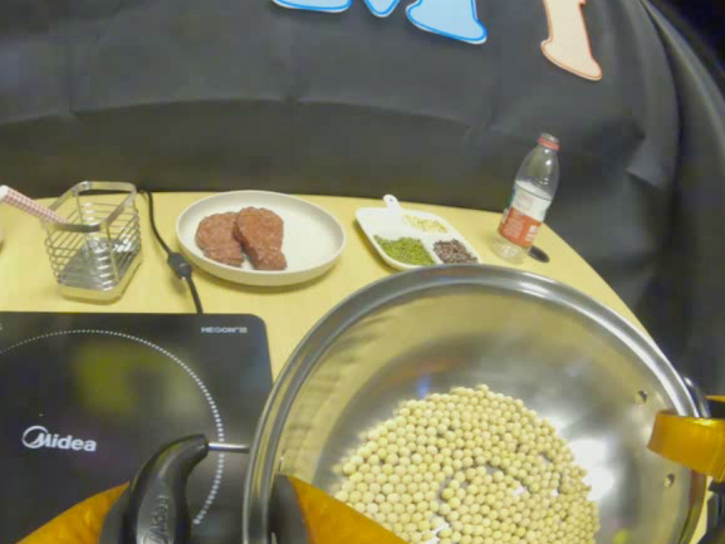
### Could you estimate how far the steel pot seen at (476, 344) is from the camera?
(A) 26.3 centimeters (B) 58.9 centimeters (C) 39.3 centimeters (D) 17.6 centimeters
(A)

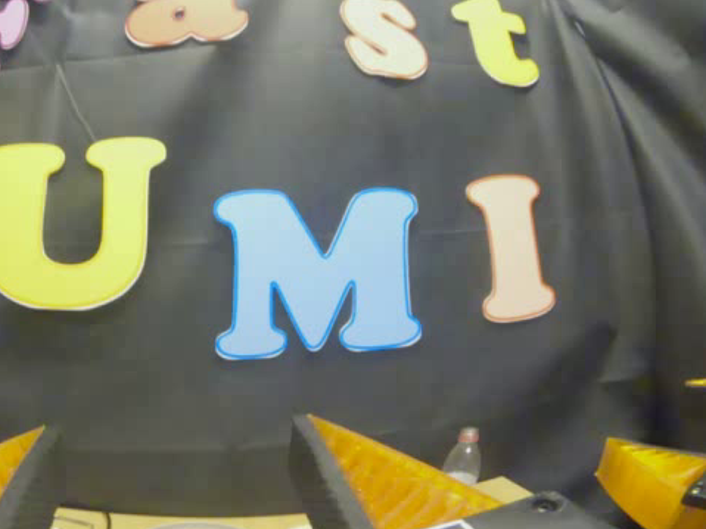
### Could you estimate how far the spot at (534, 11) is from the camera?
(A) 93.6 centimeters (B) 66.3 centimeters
(A)

